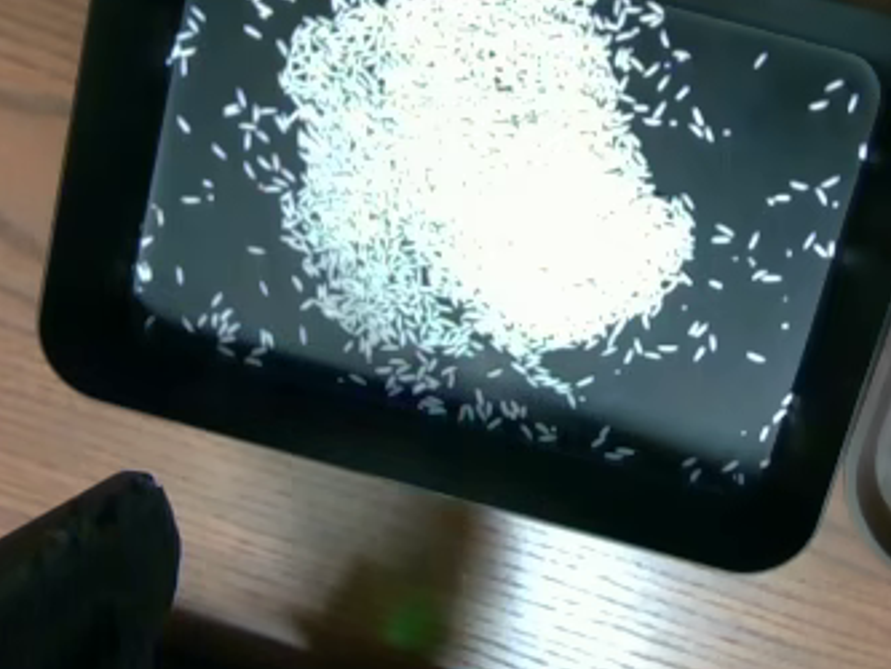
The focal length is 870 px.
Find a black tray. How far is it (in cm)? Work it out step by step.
Location: (729, 523)
Opposite edges: (76, 100), (888, 314)
Apparent size = √((888 - 76)² + (314 - 100)²) = 840 px
Real size ≈ 28.3 cm
Distance from the camera = focal length × real size / apparent size = 870 × 28.3 / 840 = 29.3 cm
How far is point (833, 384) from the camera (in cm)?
30.6
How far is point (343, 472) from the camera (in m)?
0.34
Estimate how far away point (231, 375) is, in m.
0.33
